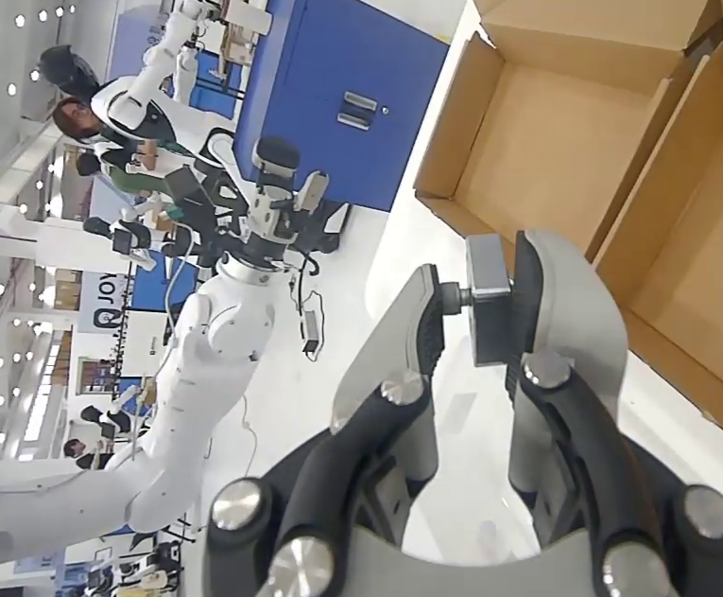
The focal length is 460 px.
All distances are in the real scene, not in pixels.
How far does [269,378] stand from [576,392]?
3.491 m

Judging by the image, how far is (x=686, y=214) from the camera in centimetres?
32.1

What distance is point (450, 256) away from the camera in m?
0.628

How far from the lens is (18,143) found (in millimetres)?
6095

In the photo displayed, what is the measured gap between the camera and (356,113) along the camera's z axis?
1.459 m

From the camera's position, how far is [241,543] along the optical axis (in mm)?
74

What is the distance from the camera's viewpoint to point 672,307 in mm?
328

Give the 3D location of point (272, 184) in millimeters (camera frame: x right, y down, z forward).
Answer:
(-109, -149, 612)

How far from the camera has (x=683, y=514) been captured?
6.1 centimetres

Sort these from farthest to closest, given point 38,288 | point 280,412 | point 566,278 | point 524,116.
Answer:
point 38,288, point 280,412, point 524,116, point 566,278

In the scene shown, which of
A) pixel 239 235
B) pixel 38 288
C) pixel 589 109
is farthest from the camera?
pixel 38 288

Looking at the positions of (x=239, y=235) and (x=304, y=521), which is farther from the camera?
(x=239, y=235)

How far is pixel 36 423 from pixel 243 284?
5.476m

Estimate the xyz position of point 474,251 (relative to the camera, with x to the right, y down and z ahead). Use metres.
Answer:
(0.035, -0.014, 0.129)

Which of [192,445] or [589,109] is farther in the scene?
[192,445]

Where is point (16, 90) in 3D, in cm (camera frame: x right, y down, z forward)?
(-414.0, -248.8, 590.5)

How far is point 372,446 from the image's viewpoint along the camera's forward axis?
0.082 m

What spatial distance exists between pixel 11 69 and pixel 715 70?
24.601 ft

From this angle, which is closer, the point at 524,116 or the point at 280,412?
the point at 524,116

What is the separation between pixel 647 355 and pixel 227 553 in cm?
32.7

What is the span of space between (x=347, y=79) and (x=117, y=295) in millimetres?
3994

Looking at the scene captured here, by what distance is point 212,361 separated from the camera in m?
0.649

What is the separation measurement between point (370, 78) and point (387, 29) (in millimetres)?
159
